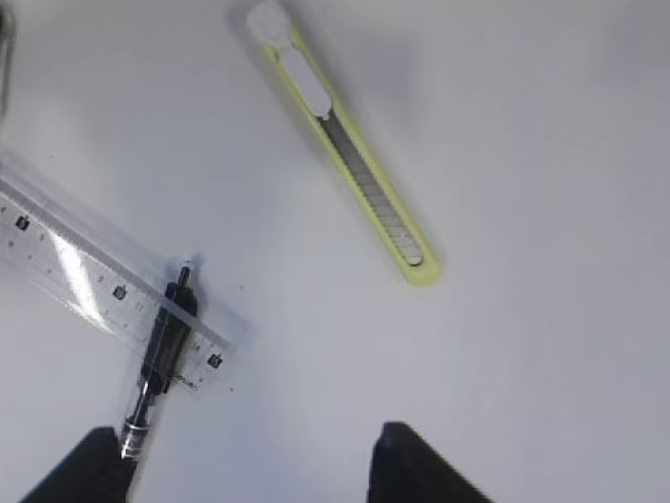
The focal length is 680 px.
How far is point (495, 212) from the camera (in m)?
0.273
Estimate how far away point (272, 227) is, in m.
0.286
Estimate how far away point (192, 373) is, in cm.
29.3
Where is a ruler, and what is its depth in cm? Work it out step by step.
Position in the image: (26, 231)
Edges: (45, 291), (84, 237)
Size in pixels = sqrt((84 - 45)**2 + (291 - 237)**2) = 67 px
Actual size ~ 2.9 cm
Depth = focal length * actual size / size in pixels = 680 * 2.9 / 67 = 29.4 cm
